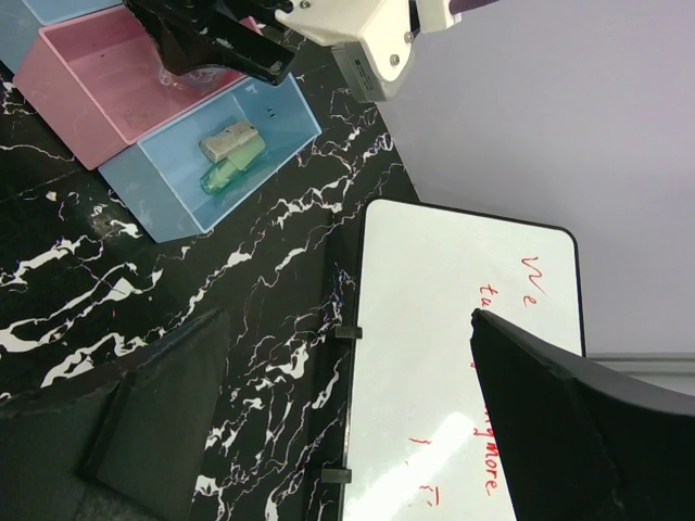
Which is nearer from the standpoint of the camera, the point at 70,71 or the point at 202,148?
the point at 70,71

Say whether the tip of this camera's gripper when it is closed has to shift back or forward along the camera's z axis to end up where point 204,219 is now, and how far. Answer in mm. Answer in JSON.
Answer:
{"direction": "forward", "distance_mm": 181}

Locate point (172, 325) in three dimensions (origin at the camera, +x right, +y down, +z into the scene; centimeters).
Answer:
(-14.7, 4.9, 34.7)

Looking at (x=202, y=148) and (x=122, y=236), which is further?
(x=202, y=148)

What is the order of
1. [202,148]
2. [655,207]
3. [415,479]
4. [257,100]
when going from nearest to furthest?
1. [202,148]
2. [257,100]
3. [415,479]
4. [655,207]

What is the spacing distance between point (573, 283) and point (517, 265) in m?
0.084

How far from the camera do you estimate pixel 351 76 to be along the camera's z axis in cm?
24.0

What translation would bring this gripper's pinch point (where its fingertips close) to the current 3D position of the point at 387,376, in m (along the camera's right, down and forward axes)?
(0.041, 0.102, 0.317)

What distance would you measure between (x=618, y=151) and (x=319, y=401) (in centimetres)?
45.1

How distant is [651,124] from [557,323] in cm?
25.0

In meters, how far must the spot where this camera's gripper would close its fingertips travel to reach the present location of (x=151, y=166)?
0.201

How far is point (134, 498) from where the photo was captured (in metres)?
0.086

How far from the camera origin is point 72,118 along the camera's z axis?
27.7 centimetres

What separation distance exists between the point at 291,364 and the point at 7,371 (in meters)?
0.234

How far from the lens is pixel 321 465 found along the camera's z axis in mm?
447

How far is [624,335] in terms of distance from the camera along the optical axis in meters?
0.634

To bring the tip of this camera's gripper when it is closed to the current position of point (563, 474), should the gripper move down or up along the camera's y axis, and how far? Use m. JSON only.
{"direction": "down", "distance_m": 0.023}

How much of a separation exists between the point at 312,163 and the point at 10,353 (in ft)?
1.109

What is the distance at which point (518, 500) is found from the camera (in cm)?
10.8

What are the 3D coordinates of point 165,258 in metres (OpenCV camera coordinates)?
(-0.153, -0.005, 0.349)

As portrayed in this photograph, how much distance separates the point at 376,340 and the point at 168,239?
0.805 ft

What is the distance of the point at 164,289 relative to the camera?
1.135 feet

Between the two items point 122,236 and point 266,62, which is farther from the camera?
point 122,236

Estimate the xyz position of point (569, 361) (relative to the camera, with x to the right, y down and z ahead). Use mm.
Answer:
(49, 22, 95)

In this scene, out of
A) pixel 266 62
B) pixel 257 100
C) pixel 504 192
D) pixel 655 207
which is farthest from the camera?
pixel 504 192

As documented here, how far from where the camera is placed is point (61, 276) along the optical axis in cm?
29.1

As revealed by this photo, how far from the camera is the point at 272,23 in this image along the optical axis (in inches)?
8.85
